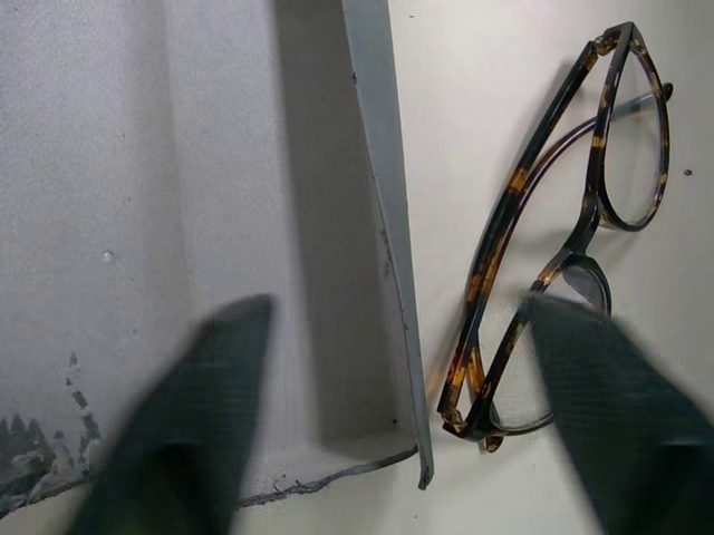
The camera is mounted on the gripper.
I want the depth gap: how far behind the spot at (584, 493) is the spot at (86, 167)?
4.7 centimetres
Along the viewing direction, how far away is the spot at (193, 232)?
12.3 centimetres
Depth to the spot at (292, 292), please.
12.7 centimetres
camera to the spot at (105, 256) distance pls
12.0 centimetres
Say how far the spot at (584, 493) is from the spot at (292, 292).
8.4 centimetres
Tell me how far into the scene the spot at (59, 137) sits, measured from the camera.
12.1 centimetres
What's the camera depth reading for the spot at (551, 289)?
13.3 centimetres
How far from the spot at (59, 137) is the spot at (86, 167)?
1.1 centimetres
